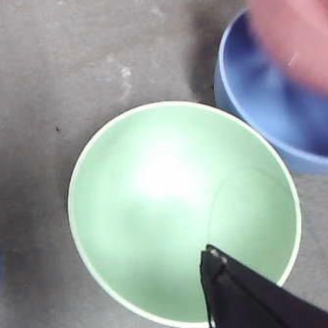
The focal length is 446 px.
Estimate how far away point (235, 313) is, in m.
0.108
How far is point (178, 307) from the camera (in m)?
0.286
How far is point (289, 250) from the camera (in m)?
0.283
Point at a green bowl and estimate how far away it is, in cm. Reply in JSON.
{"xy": [182, 210], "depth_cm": 35.9}
